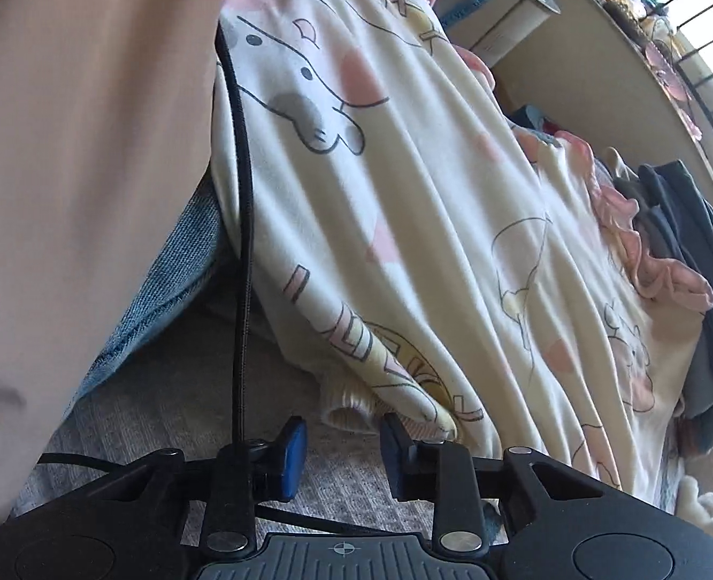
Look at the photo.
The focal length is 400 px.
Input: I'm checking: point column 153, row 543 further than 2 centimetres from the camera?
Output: yes
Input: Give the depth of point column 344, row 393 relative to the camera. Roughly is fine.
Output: 15 centimetres
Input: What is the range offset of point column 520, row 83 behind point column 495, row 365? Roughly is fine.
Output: 84 centimetres
